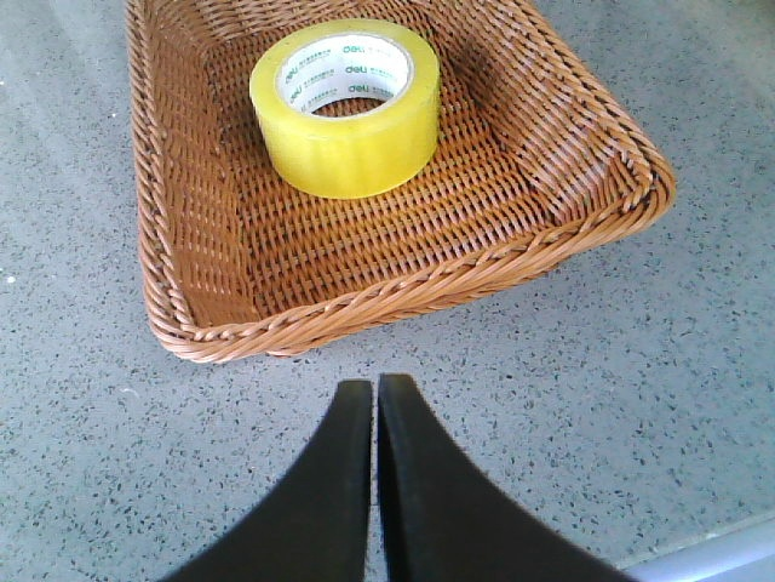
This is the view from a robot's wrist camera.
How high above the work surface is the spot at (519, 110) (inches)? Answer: 1.1 inches
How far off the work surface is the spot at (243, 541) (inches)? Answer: 8.1 inches
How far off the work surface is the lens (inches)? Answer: 10.8 inches
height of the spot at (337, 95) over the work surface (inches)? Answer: 0.7 inches
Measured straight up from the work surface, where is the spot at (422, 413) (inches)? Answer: 7.1 inches
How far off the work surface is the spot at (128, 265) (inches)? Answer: 0.0 inches
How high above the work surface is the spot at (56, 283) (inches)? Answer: 0.0 inches
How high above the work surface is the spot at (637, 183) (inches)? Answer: 2.4 inches
